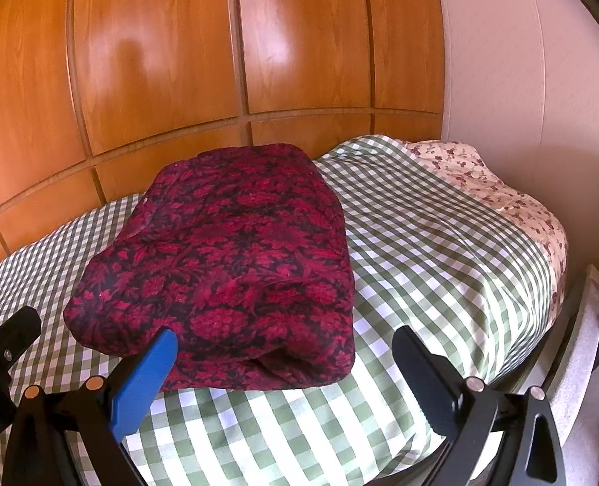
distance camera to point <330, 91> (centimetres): 63
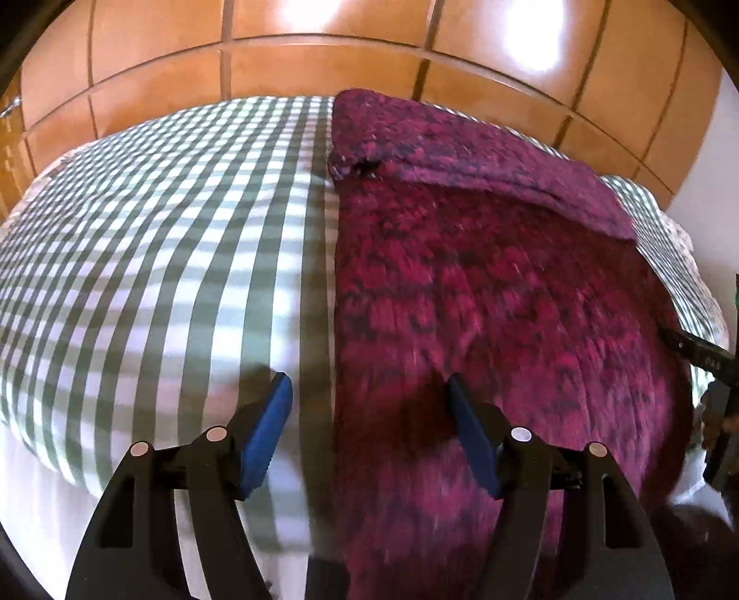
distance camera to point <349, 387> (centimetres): 11
